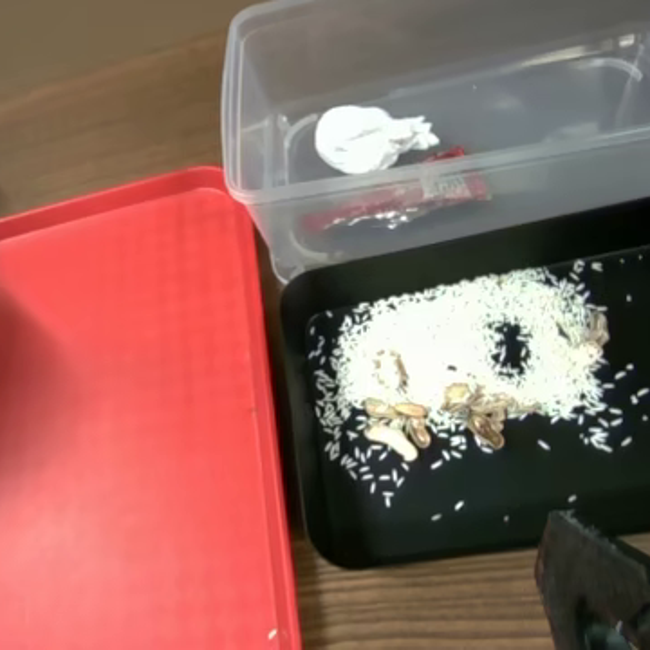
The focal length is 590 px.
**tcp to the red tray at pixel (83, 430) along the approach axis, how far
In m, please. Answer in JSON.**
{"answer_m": 0.280}

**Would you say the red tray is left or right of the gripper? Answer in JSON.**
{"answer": "left"}

